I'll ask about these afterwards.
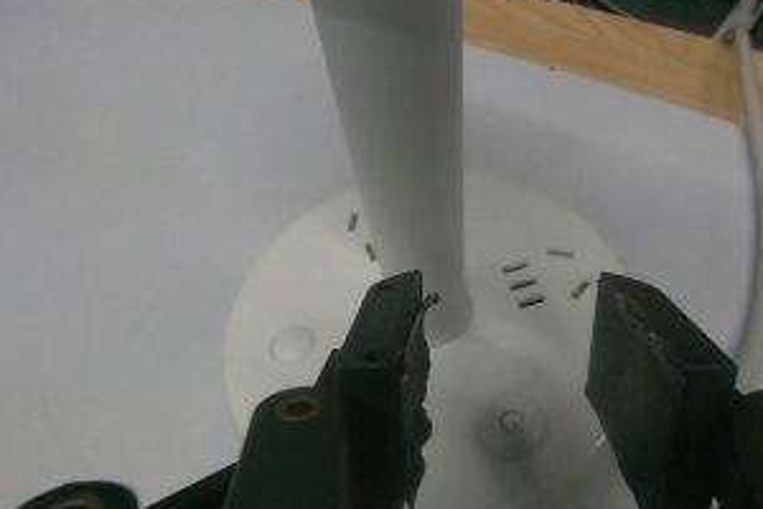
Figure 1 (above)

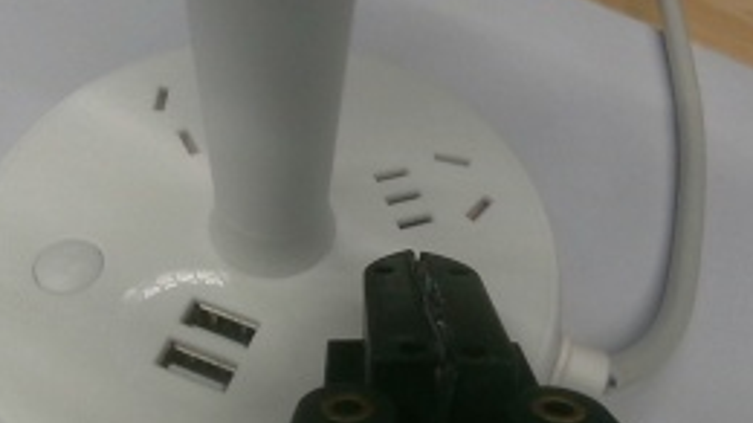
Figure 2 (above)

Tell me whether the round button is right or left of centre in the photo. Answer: Left.
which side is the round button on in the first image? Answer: Right.
